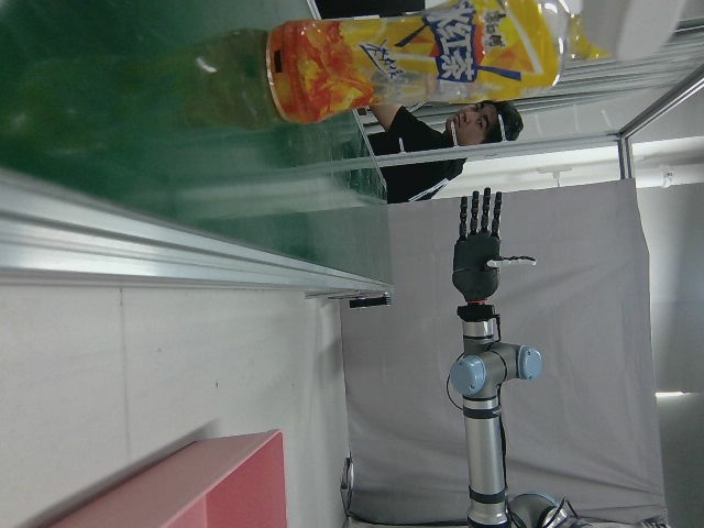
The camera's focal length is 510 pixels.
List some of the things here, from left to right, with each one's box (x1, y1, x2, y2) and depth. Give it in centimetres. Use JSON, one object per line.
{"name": "pink box", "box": [53, 430, 287, 528], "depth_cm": 61.5}
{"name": "gray curtain", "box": [342, 180, 666, 525], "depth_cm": 148.4}

